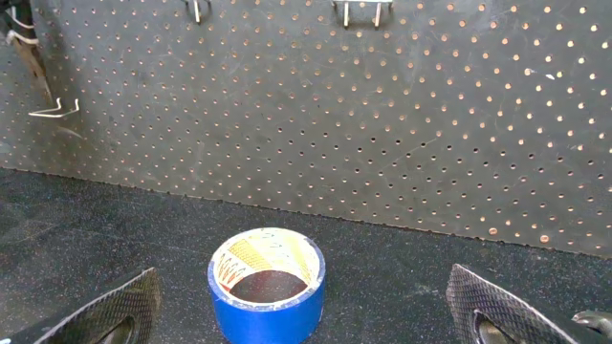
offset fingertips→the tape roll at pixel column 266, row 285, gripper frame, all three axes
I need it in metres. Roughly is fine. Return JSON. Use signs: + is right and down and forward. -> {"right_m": -0.04, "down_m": 0.15, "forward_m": 0.13}
